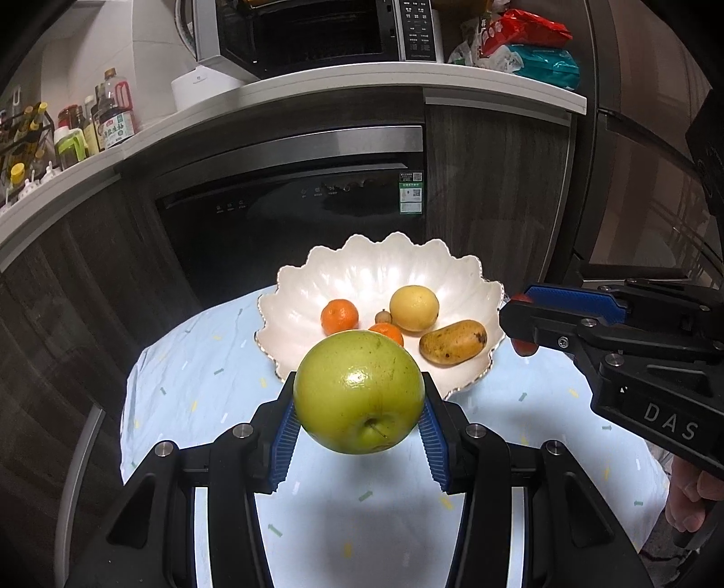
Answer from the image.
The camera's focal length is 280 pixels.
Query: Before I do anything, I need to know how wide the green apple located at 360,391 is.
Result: 4.5 centimeters.
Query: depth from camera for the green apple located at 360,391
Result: 8.1 centimeters.
